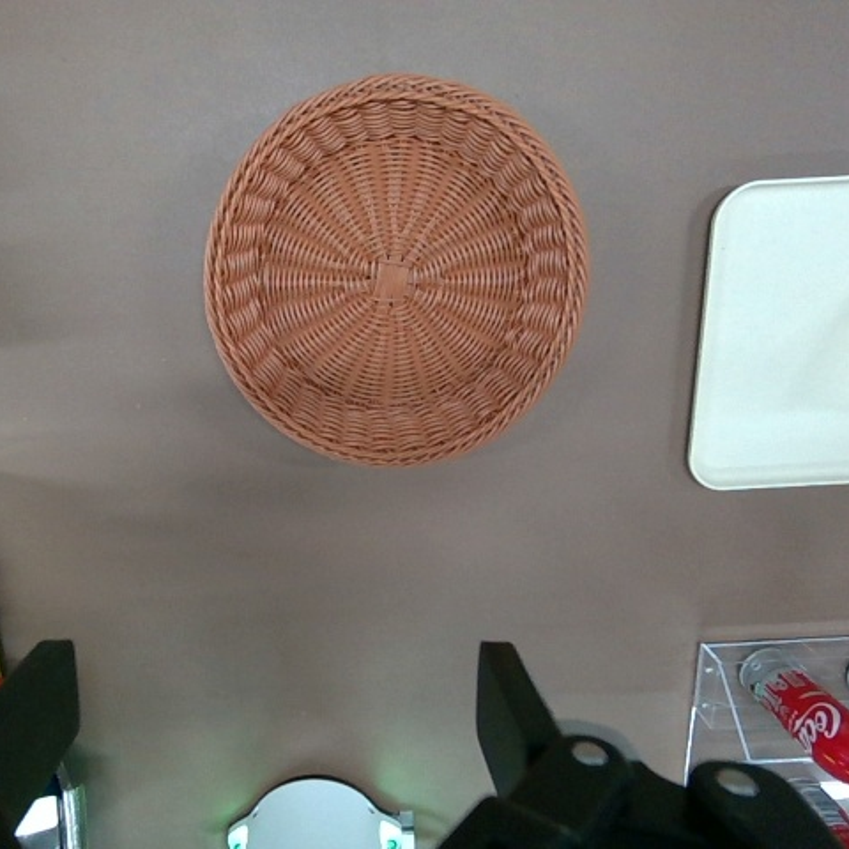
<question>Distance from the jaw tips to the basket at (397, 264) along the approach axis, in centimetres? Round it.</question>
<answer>That'd be 42 centimetres.</answer>
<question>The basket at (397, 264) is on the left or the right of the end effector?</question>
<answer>From what I can see, right.</answer>
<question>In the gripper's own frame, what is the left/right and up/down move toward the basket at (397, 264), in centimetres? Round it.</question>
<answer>It's 7 centimetres to the right and 12 centimetres up.</answer>
